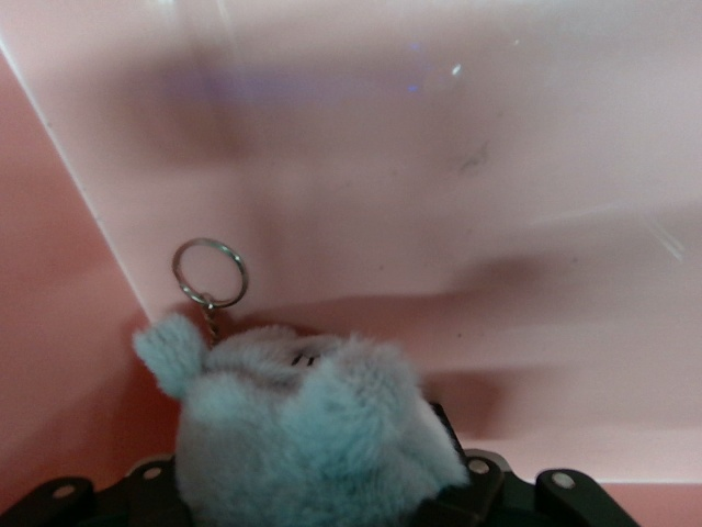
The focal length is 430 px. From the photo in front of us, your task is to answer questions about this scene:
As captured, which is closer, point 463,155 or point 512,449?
point 463,155

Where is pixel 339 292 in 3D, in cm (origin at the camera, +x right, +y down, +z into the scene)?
(-0.4, 0.8, 13.0)

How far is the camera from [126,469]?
135 mm

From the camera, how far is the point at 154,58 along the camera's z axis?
0.103 m

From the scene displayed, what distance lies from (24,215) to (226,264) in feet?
0.174

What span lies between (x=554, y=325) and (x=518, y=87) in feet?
0.225

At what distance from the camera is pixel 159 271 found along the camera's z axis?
0.136 metres

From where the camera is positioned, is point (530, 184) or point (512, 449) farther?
point (512, 449)

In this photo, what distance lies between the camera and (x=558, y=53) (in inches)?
3.57

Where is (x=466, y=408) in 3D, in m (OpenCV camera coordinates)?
(0.039, 0.050, 0.146)

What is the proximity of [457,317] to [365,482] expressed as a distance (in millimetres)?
56

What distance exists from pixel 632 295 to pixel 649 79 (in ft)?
0.185

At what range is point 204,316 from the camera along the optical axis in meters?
0.143

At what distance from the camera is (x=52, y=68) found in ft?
0.355

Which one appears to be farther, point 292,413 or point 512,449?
point 512,449

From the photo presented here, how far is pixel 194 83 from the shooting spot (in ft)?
0.344

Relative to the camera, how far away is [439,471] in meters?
0.100
